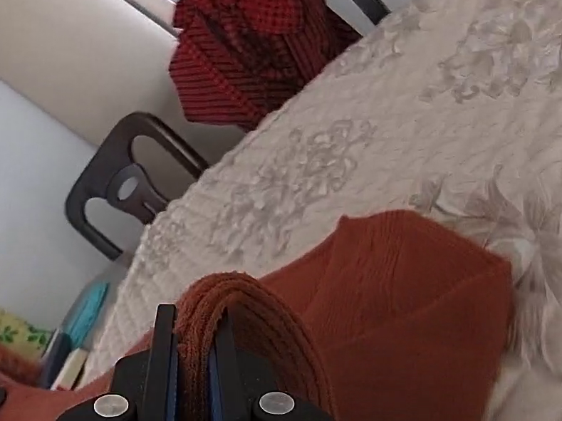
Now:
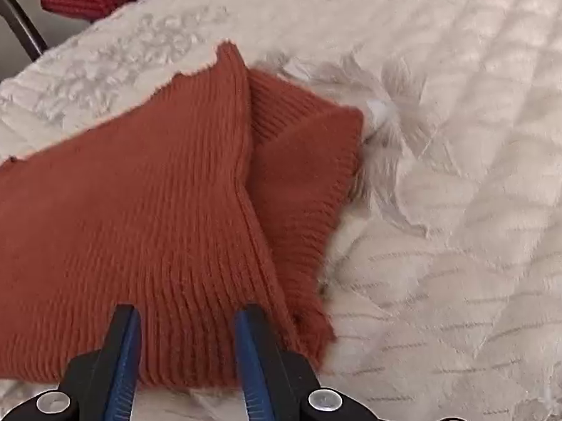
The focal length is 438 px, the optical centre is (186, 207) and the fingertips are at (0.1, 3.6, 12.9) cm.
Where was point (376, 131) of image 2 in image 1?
[524, 274]
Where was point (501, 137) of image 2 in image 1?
out of view
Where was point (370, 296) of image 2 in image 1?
out of view
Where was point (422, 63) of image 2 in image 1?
[557, 185]
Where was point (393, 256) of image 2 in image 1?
[538, 405]
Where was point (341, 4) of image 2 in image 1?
[474, 111]
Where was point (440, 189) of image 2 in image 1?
out of view
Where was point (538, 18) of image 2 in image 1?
out of view
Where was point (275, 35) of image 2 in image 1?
[422, 159]
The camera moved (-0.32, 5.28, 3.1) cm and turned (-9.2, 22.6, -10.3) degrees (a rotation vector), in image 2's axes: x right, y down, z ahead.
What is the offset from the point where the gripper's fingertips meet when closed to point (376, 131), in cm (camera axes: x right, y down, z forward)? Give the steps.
Match in image 1: (524, 274)
Lens distortion: too large to triangulate
Estimated depth ≈ 16.5 cm
Right of the camera ≈ 7.8 cm
Down from the camera ≈ -3.1 cm
Offset = (right, down, depth) − fingertips = (7.8, -3.1, 16.5) − (0.1, 3.6, 12.9) = (7.7, -6.7, 3.6) cm
Would closing now pinch that exact spot? no
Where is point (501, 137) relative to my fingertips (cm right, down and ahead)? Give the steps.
Match in image 1: out of view, so can't triangulate
Estimated depth ≈ 12.7 cm
Right of the camera ≈ 11.4 cm
Down from the camera ≈ -2.5 cm
Offset = (right, down, depth) − fingertips = (11.4, -2.5, 12.7) − (0.1, 3.6, 12.9) = (11.3, -6.1, -0.2) cm
Would closing now pinch that exact spot? no
